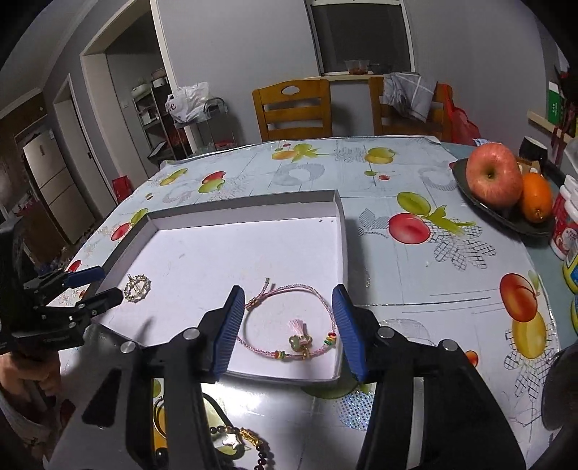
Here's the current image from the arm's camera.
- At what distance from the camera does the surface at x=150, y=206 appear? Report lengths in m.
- 0.407m
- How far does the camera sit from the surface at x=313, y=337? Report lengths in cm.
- 15.5cm
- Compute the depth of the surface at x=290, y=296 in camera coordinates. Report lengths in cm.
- 18.9cm
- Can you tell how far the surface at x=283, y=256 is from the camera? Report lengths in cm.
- 22.7cm
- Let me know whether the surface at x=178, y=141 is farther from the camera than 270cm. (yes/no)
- No
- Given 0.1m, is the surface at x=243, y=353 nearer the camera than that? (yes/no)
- No
